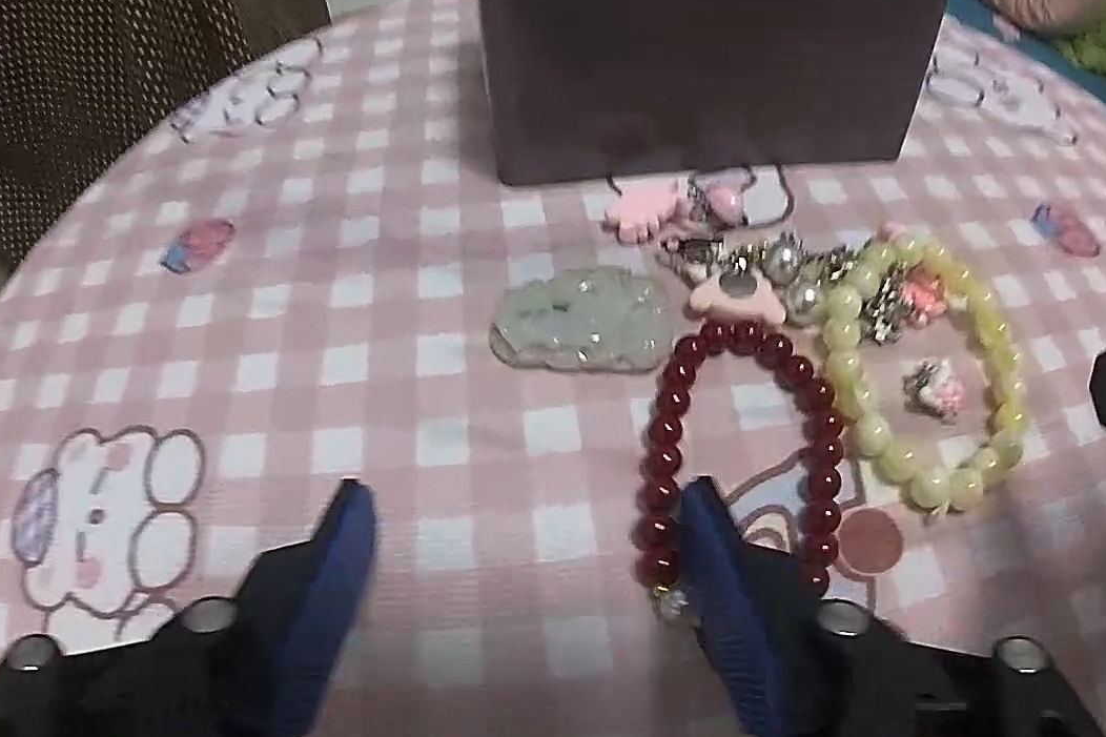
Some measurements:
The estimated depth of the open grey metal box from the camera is 18 centimetres.
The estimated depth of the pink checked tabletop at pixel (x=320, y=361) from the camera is 16 centimetres.
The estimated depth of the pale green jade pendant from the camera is 16 centimetres.
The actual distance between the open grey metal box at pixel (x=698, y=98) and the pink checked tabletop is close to 13 centimetres.
